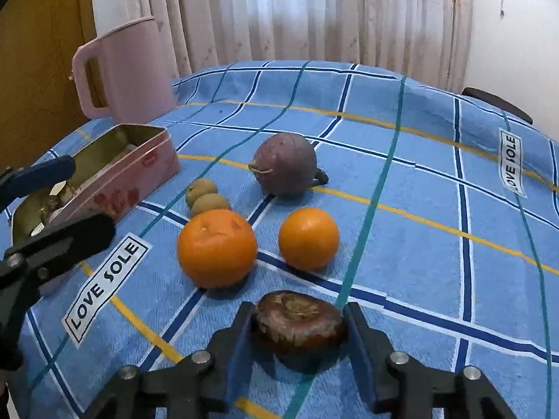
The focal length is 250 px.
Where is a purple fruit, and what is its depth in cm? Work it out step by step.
Position in the image: (284, 165)
Opposite edges: (257, 179), (315, 151)
Apparent span = sqrt((315 - 257)^2 + (179 - 151)^2) = 64 px
Physical span ≈ 4.6 cm
Distance from the camera = focal length * physical span / apparent span = 250 * 4.6 / 64 = 18.0 cm
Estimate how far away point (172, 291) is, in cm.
14.1
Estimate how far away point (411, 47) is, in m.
1.193
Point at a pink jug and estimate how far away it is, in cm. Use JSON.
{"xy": [131, 59], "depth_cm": 27.9}
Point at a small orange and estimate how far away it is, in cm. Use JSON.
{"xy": [215, 247], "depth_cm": 12.5}
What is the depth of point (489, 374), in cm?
9.3
